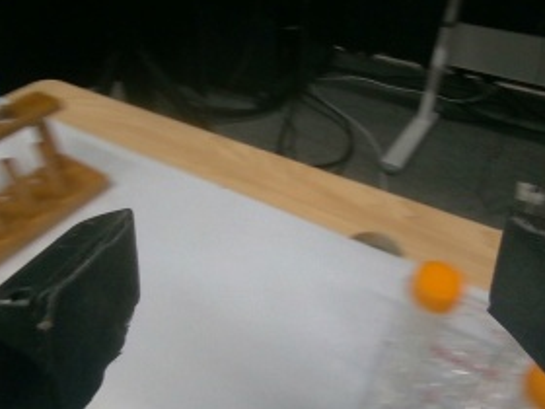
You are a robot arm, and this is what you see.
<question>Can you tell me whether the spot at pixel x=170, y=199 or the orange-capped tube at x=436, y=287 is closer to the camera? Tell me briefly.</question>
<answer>The orange-capped tube at x=436, y=287.</answer>
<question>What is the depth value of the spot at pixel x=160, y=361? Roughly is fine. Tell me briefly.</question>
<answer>277 millimetres.</answer>
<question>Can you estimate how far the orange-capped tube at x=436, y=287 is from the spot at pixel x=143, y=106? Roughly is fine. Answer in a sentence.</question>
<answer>They're about 1649 millimetres apart.</answer>
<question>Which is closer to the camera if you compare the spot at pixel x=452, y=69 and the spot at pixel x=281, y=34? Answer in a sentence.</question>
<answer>It's the spot at pixel x=281, y=34.</answer>
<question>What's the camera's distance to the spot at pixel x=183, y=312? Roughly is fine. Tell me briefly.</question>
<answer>305 millimetres.</answer>
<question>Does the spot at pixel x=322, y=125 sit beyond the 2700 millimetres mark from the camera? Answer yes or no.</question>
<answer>No</answer>
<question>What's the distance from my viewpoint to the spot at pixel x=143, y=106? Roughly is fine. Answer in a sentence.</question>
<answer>Its depth is about 1661 millimetres.</answer>
